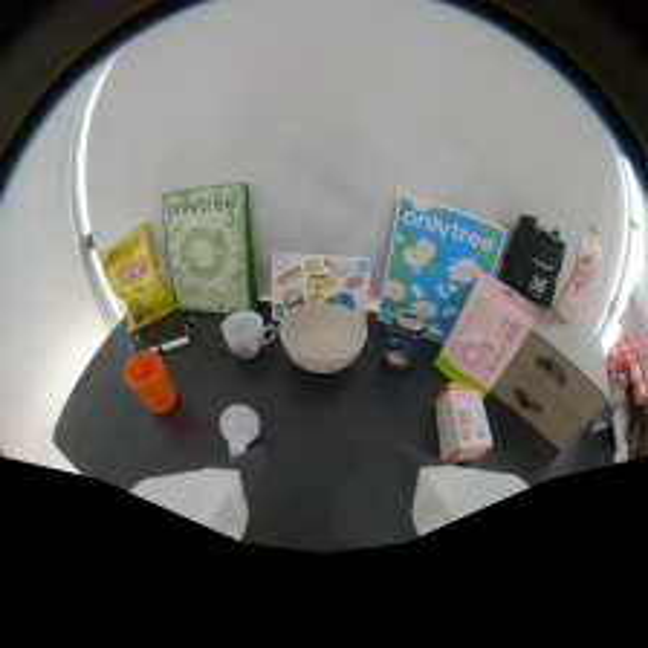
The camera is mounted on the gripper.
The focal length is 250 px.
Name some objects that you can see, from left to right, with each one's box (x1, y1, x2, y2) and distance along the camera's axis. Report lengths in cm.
1. yellow chip bag: [98, 223, 176, 333]; 44.2 cm
2. orange cup: [124, 350, 176, 414]; 34.6 cm
3. green onlytree box: [162, 182, 257, 312]; 46.7 cm
4. white light bulb: [220, 405, 260, 457]; 30.1 cm
5. white mug: [223, 312, 275, 359]; 47.7 cm
6. beige bowl: [281, 304, 367, 373]; 49.9 cm
7. blue floral box: [376, 194, 506, 341]; 41.5 cm
8. orange and white box: [434, 382, 492, 463]; 29.4 cm
9. pink package: [434, 272, 538, 396]; 36.1 cm

